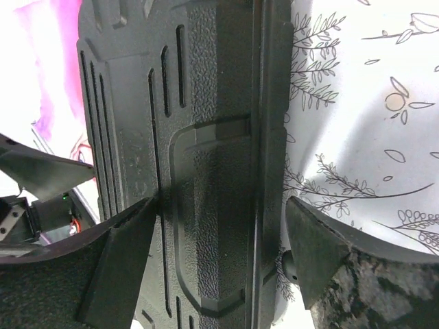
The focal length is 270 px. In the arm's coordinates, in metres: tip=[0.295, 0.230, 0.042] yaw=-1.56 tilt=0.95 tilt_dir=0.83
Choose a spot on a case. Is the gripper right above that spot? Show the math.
Case: pixel (205, 171)
Going straight down, the gripper lands at: (220, 200)
Offset right in the picture ~ 0.018 m (measured in the arm's xy plane; from this camera angle, the point appears left of the landing spot)
Offset up in the picture ~ 0.028 m
Picture right, in the arm's axes = (cos(yaw), sin(yaw)) = (cos(-1.56), sin(-1.56)) = (0.011, -1.000)
Picture up, in the arm's axes = (-sin(yaw), cos(yaw)) = (1.000, 0.011)
Move = offset right * picture right + offset up * picture up = 0.018 * (0.011, -1.000) + 0.028 * (1.000, 0.011) = (0.028, -0.018) m
Target = tip + move = (0.295, 0.230) + (0.028, -0.018) = (0.323, 0.212) m
Length of the move = sqrt(0.028**2 + (-0.018)**2) = 0.033 m
Lined up (within 0.02 m)? 0.033 >= 0.02, so no
